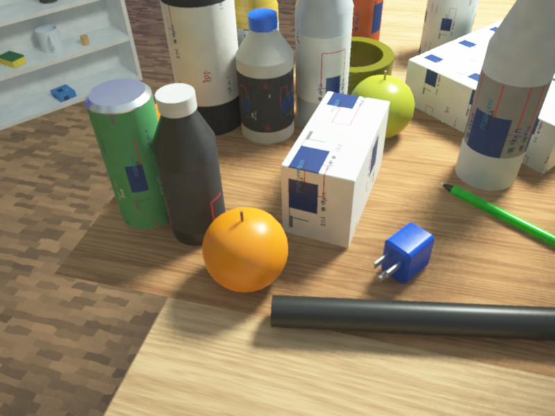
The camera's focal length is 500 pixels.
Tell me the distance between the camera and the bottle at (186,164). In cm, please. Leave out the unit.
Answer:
39.3
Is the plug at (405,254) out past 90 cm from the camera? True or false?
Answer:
false
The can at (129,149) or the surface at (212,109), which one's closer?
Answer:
can at (129,149)
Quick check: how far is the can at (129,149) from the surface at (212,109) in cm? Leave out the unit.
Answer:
17.7
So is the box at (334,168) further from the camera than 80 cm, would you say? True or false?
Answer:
false
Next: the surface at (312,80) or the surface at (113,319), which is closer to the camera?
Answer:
surface at (312,80)
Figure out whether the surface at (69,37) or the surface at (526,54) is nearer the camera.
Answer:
surface at (526,54)
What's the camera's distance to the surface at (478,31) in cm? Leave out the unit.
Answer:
64.8
